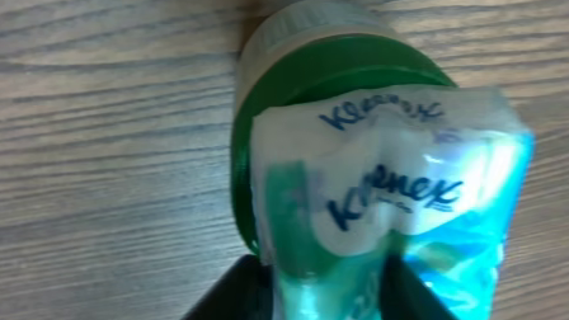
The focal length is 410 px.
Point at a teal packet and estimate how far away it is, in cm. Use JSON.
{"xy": [389, 168], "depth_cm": 7.6}
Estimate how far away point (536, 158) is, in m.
0.211
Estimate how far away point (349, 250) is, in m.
0.078
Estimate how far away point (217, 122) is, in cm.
17.7
